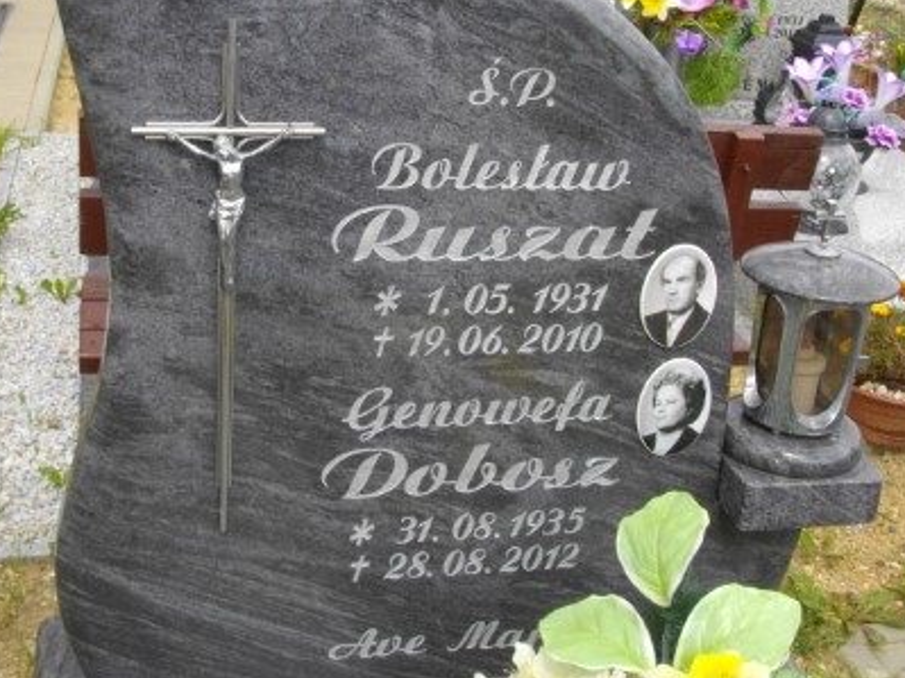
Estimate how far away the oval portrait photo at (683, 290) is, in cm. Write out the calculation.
Edges: (678, 244), (678, 347)
Actual span ≈ 11.6 cm
Span in pixels = 347 − 244 = 103 px
Focal length ≈ 1340 px
Distance = focal length × actual span / span in pixels = 1340 × 11.6 / 103 = 150.9 cm
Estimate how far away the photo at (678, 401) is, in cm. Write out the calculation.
Edges: (673, 358), (673, 453)
Actual span ≈ 10.9 cm
Span in pixels = 453 − 358 = 95 px
Distance = focal length × actual span / span in pixels = 1340 × 10.9 / 95 = 153.7 cm
